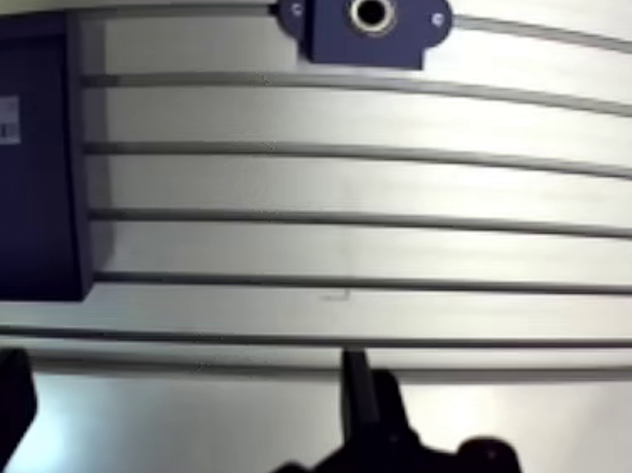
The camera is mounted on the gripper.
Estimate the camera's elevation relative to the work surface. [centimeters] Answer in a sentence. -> It's 45.5 cm up.
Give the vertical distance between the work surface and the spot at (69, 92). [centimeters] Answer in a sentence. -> It's 2.8 cm up.
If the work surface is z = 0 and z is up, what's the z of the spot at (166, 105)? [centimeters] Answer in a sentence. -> It's 0.0 cm up.
